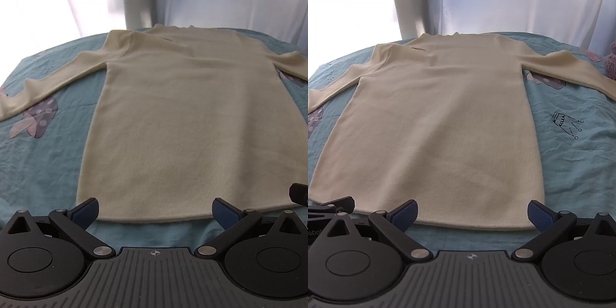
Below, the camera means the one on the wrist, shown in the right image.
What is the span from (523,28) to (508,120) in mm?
523

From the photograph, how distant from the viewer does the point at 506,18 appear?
49.5 centimetres

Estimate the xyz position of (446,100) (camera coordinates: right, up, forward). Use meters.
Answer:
(-0.027, 0.091, 0.295)

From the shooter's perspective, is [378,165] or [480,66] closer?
[378,165]

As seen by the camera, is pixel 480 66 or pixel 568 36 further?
pixel 568 36

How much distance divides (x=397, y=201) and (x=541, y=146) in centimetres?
21.0

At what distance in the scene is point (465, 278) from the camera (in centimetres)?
4.4

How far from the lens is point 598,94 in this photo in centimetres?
27.5

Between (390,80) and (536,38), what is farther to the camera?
(536,38)

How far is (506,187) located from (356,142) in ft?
0.843

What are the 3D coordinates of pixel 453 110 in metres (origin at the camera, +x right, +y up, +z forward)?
(-0.014, 0.070, 0.280)

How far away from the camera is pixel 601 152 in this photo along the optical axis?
210mm

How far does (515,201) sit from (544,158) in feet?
0.259

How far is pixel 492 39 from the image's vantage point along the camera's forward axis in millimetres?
430

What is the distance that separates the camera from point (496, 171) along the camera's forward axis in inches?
8.67

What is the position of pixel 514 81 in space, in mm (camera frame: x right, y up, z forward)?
(99, 142, 313)

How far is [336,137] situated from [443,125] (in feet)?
0.725

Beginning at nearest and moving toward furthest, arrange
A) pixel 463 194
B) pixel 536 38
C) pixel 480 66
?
pixel 463 194, pixel 480 66, pixel 536 38

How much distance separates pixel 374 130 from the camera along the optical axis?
28.0 cm

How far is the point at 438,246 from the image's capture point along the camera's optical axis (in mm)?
181

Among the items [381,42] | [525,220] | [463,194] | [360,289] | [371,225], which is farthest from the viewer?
[381,42]

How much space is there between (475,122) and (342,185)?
0.761 ft

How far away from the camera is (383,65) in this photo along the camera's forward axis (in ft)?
1.346
